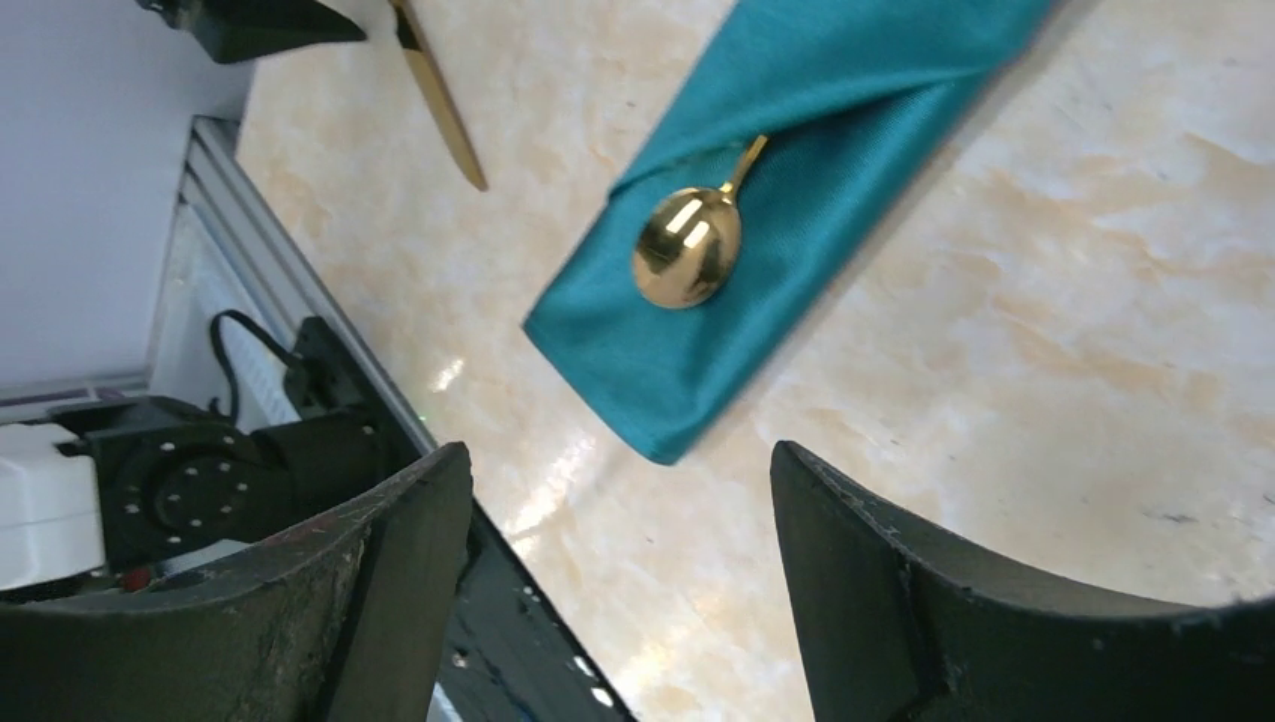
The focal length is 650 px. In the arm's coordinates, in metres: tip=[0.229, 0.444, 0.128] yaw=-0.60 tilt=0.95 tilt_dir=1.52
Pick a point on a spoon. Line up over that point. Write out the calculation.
Spoon: pixel (687, 241)
Spot straight below the gripper: (802, 398)
Error right in the image ≈ -0.035 m
Error up in the image ≈ 0.056 m
Image right, in the arm's axes = (cos(yaw), sin(yaw)) = (cos(-0.60), sin(-0.60)) = (0.825, -0.565)
Image up, in the arm's axes = (-sin(yaw), cos(yaw)) = (0.565, 0.825)
Move = error right × image right + error up × image up = -0.035 × (0.825, -0.565) + 0.056 × (0.565, 0.825) = (0.003, 0.066) m
New position = tip + move = (0.229, 0.444) + (0.003, 0.066) = (0.232, 0.510) m
Length of the move = √(0.003² + 0.066²) = 0.066 m
Lined up before moving (within 0.02 m)? 0.066 ≥ 0.02, so no
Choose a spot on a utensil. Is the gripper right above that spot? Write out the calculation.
Utensil: pixel (423, 63)
Spot straight below the gripper: (802, 398)
Error right in the image ≈ -0.200 m
Error up in the image ≈ 0.155 m
Image right, in the arm's axes = (cos(yaw), sin(yaw)) = (cos(-0.60), sin(-0.60)) = (0.825, -0.565)
Image up, in the arm's axes = (-sin(yaw), cos(yaw)) = (0.565, 0.825)
Move = error right × image right + error up × image up = -0.200 × (0.825, -0.565) + 0.155 × (0.565, 0.825) = (-0.077, 0.241) m
New position = tip + move = (0.229, 0.444) + (-0.077, 0.241) = (0.152, 0.685) m
Length of the move = √((-0.077)² + 0.241²) = 0.253 m
Lined up (within 0.02 m)? 0.253 ≥ 0.02, so no
